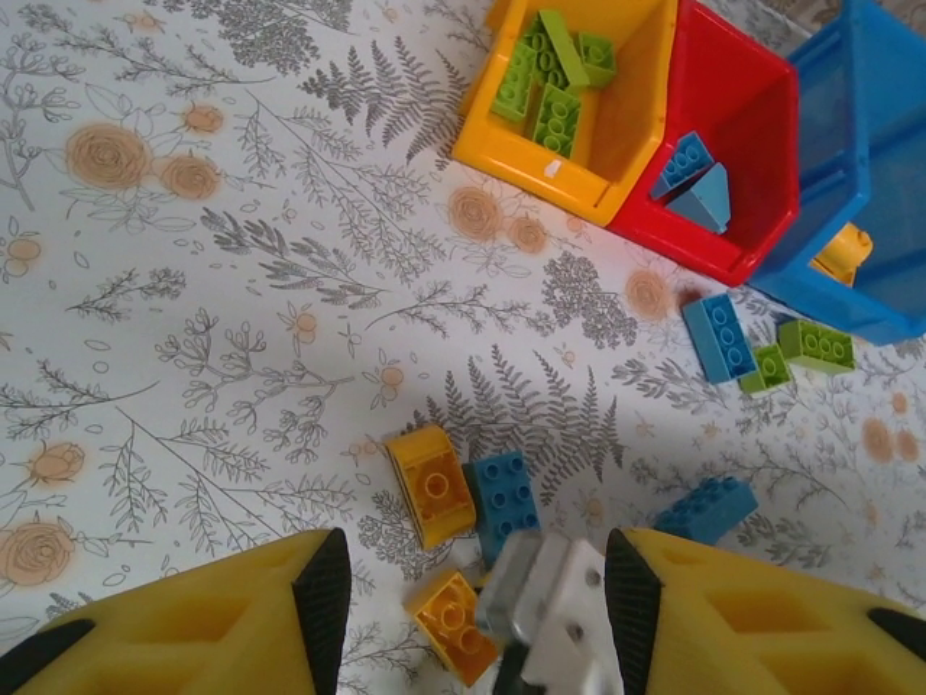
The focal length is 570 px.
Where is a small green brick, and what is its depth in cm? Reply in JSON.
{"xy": [773, 372], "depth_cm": 42.7}
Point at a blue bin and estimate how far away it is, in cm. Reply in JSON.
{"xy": [863, 65], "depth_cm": 41.8}
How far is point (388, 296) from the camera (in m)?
0.34
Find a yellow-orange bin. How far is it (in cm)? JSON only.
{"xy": [622, 123], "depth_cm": 39.8}
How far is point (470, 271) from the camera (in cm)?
37.2
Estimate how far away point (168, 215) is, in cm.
30.7
